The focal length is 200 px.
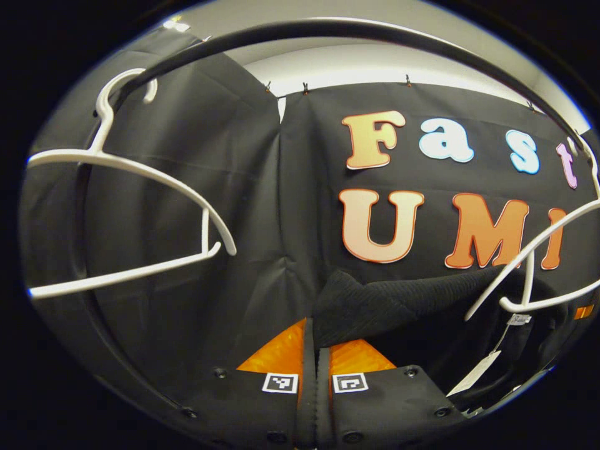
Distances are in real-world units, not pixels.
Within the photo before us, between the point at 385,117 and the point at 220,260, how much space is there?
102.4 cm

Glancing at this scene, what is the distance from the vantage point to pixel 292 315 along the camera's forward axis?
3.102 ft

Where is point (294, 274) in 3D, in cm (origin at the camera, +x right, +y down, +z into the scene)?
(-3.2, 28.1, 96.8)

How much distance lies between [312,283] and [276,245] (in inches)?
11.24

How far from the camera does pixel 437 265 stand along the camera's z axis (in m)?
0.647

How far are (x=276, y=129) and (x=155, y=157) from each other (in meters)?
0.707

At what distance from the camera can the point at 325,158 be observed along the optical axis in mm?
920

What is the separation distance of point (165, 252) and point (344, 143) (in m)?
0.891

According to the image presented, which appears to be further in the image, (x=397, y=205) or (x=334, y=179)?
(x=334, y=179)

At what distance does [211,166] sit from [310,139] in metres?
0.558

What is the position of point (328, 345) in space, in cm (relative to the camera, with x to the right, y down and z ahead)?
(1.5, 7.8, 9.4)

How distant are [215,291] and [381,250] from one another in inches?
27.30

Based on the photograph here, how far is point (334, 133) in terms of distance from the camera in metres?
0.887

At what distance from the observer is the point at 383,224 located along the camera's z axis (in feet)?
2.546

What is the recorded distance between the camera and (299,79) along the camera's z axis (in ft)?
3.204

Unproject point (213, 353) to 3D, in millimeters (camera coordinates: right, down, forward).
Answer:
(-375, 594, 605)

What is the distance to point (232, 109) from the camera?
2.275 ft

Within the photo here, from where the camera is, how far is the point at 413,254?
2.315ft

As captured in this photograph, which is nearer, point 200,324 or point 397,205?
point 200,324

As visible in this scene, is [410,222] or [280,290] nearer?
[410,222]

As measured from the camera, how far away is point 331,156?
89.5 centimetres
